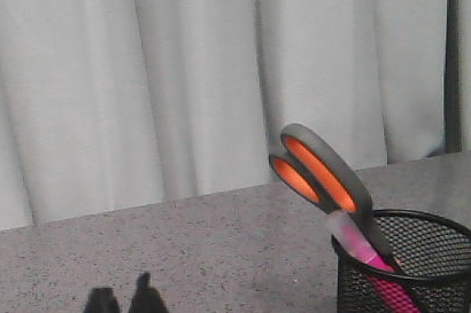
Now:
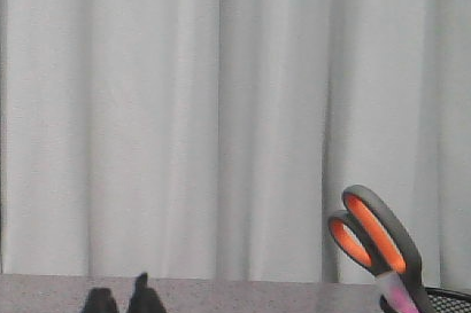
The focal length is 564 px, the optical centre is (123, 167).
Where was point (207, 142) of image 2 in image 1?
[133, 63]
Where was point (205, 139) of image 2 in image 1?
[130, 60]
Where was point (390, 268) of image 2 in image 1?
[338, 207]
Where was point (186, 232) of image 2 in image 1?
[127, 161]
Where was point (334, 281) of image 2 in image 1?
hidden
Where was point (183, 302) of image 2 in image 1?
[134, 238]
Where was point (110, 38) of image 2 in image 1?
out of view
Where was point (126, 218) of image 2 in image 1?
[62, 156]
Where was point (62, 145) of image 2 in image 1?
out of view
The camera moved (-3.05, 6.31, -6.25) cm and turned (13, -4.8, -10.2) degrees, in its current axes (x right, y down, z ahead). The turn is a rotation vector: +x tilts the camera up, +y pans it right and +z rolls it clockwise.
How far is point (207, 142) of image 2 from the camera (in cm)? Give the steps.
Same point in image 1: (133, 63)
Lens distortion: small
Without the rotation = (133, 63) rotated by (-13, 4.8, 10.2) degrees = (187, 199)
Parallax in y = 199 - 142 = 57 px
Pixels from centre = 199 - 167 = 32 px
Depth = (focal length * move down - pixels from centre * move ahead) / parallax = (564 * 6.31 - 32 * (-6.25)) / 57 = (3558.84 - (-200)) / 57 = 3758.84 / 57 = 65.9 cm
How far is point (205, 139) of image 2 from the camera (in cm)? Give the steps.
Same point in image 1: (130, 60)
Lens distortion: small
Without the rotation = (130, 60) rotated by (-13, 4.8, 10.2) degrees = (184, 195)
Parallax in y = 195 - 139 = 56 px
Pixels from centre = 195 - 167 = 28 px
Depth = (focal length * move down - pixels from centre * move ahead) / parallax = (564 * 6.31 - 28 * (-6.25)) / 56 = (3558.84 - (-175)) / 56 = 3733.84 / 56 = 66.7 cm
